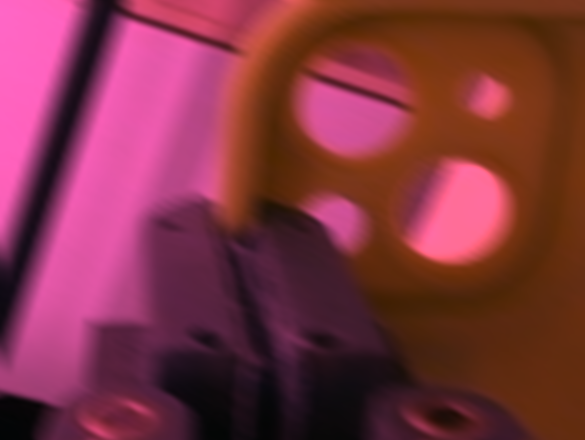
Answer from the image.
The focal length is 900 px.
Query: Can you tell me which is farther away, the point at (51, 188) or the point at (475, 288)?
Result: the point at (51, 188)
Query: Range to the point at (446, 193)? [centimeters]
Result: approx. 46.6 centimetres
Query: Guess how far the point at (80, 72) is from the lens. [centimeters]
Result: approx. 101.3 centimetres
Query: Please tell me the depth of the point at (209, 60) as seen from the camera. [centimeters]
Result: approx. 135.9 centimetres
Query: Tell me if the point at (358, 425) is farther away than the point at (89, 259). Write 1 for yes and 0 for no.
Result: 0
